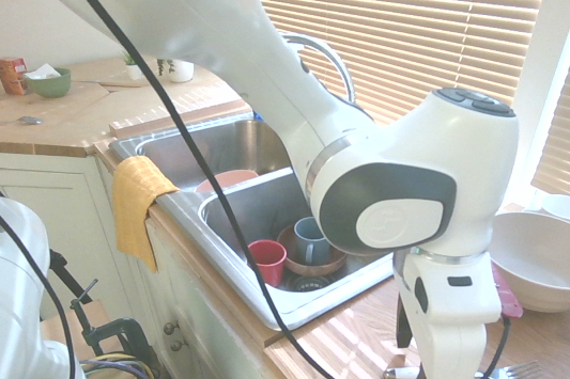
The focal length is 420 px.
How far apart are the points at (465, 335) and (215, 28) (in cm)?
31.0
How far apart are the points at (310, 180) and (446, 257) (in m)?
0.140
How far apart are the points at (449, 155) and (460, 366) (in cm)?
18.8
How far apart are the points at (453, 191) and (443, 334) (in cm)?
12.8
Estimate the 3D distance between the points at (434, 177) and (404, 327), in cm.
28.0
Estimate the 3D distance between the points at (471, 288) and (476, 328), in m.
0.035
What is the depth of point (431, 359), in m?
0.378
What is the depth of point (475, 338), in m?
0.366
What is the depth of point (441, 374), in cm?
37.9
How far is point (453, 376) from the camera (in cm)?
38.0
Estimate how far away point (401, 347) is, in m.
0.564
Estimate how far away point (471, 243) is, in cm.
36.9
